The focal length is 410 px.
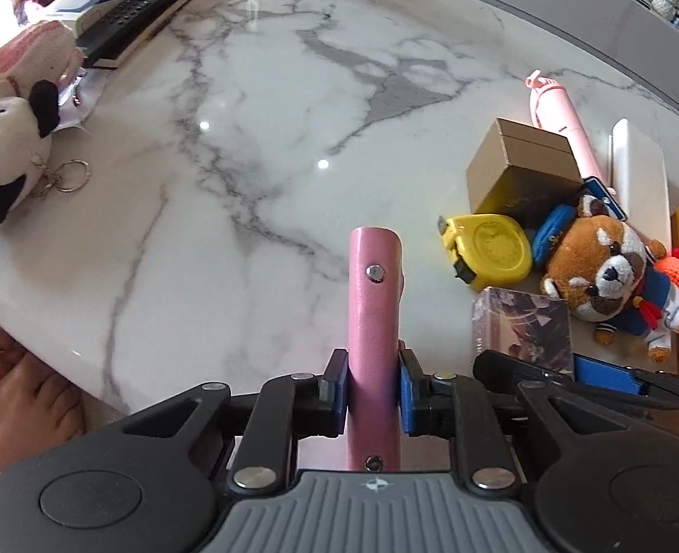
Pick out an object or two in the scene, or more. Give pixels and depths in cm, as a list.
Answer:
- red panda plush (611, 274): 19.3 cm

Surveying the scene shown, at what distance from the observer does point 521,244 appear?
0.23m

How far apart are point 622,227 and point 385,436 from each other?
19.1cm

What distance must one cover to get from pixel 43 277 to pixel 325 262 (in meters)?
0.18

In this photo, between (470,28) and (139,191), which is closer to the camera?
(139,191)

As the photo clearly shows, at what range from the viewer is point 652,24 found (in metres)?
1.00

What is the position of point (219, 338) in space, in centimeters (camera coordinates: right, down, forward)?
(-6.4, 3.3, 20.8)

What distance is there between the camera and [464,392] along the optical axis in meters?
0.09

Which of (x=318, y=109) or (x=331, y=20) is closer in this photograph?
(x=318, y=109)

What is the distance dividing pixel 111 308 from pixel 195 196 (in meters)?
0.09

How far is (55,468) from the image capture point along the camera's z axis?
55mm

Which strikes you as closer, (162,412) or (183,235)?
(162,412)

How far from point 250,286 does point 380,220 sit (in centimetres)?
9.0

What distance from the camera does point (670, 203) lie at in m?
0.31

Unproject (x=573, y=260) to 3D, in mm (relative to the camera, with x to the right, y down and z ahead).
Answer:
(135, -8, 206)

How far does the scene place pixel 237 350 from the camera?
207 millimetres

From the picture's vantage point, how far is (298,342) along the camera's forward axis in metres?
0.21

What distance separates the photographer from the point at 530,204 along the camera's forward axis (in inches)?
9.20
